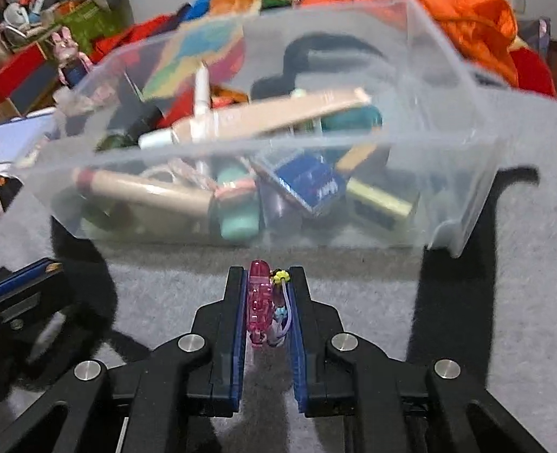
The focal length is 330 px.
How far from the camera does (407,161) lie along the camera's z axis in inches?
4.25

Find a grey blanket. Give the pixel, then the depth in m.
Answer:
(538, 269), 0.133 m

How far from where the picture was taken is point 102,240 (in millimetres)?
201

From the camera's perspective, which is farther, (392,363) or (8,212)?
(8,212)

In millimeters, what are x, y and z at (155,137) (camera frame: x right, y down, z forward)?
(-78, -55, 196)

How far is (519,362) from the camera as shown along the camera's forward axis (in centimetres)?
11.2

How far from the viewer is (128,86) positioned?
0.867ft

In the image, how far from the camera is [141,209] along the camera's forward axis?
0.160 m

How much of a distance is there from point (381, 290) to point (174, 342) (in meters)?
0.102

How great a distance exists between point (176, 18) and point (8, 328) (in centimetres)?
109.7

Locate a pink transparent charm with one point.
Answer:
(259, 305)

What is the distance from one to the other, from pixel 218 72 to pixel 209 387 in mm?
245

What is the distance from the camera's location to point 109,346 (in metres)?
0.152

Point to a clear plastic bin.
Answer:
[462, 161]

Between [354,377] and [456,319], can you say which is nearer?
[354,377]

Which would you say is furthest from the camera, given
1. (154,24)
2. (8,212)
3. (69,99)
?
(154,24)

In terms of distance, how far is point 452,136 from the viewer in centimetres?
9.9

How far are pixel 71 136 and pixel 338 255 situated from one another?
0.665 ft

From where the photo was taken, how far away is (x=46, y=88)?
3.215 ft

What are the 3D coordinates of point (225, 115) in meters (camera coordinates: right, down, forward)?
(-0.033, -0.068, 0.196)
